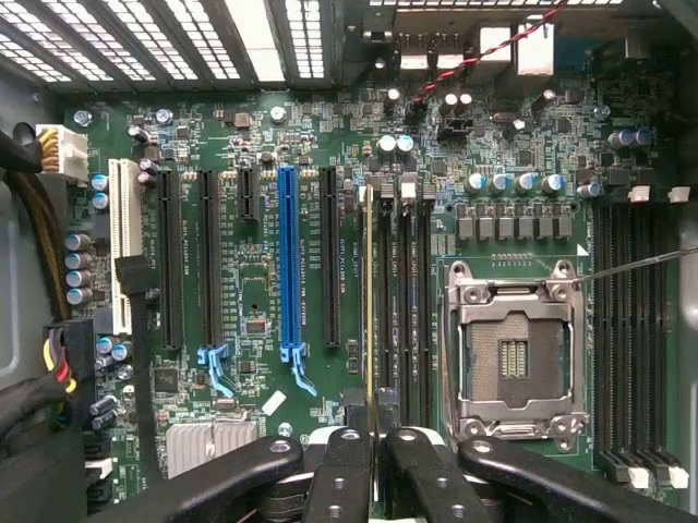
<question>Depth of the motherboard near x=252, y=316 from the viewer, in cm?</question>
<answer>23cm</answer>
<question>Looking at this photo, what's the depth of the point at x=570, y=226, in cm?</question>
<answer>22cm</answer>
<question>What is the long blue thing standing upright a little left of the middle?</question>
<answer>It is a blue expansion card slot.</answer>
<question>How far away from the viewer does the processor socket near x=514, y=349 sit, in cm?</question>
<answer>23cm</answer>
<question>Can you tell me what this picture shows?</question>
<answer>A black robotic gripper holds a thin upright board over the memory slots of a green computer motherboard inside a metal case, with a processor socket to the right and expansion slots to the left.</answer>
